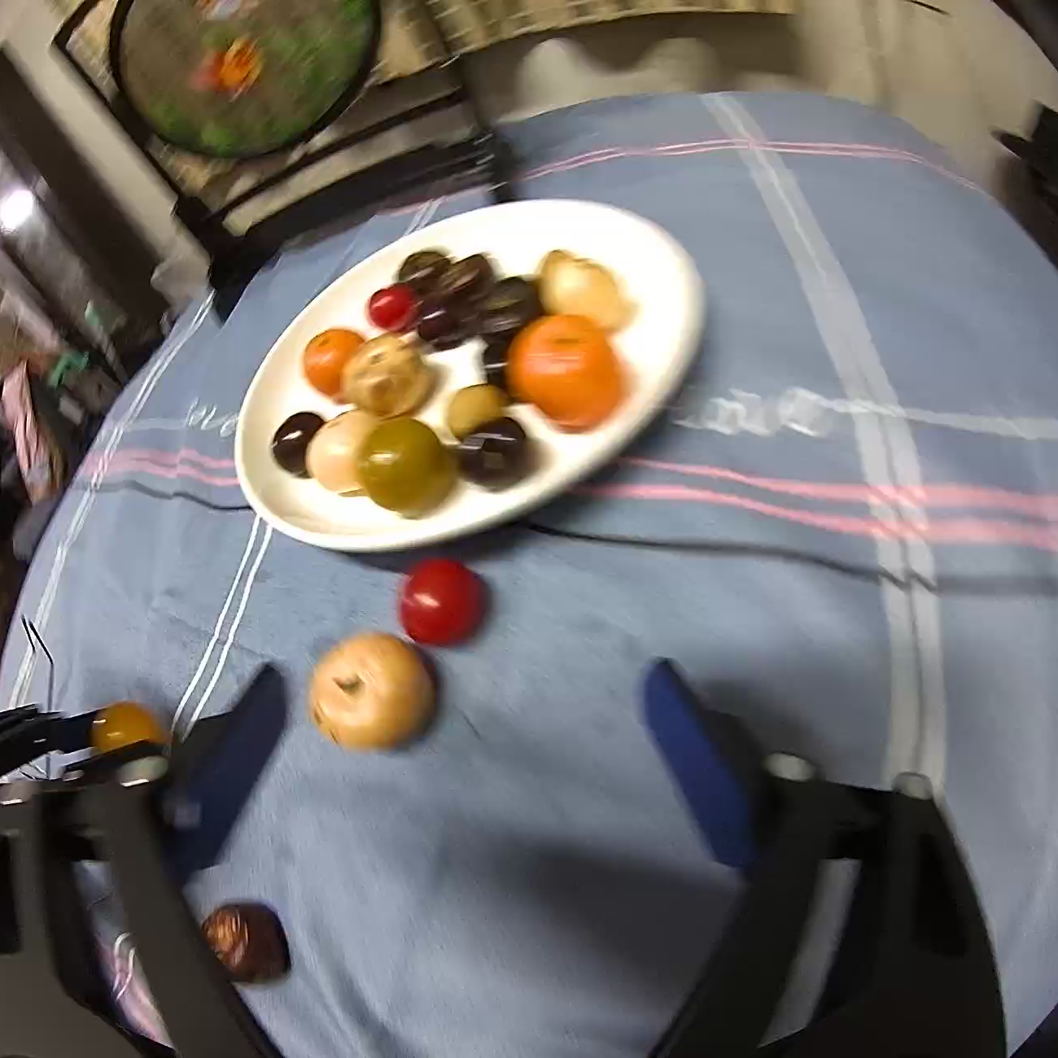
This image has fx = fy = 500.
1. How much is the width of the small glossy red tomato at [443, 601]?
about 1.3 inches
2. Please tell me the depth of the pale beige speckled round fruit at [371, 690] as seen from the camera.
about 6.5 inches
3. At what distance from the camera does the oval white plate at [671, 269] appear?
about 7.8 inches
